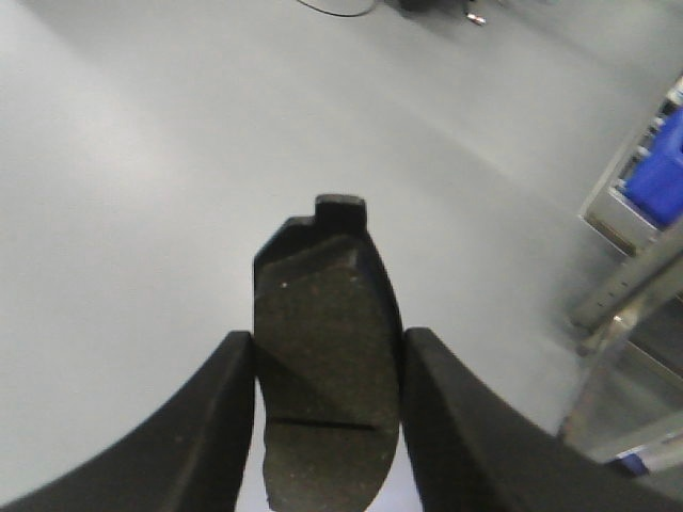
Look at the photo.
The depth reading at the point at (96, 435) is 102 cm.
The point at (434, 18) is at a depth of 205 cm.
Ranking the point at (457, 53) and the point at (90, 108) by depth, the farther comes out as the point at (457, 53).
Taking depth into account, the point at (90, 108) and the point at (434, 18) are 131 cm apart.
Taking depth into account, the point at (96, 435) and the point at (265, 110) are 101 cm apart.
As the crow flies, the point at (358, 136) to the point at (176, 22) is 77 cm.
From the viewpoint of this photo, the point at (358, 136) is 162 cm away.
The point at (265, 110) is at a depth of 163 cm.
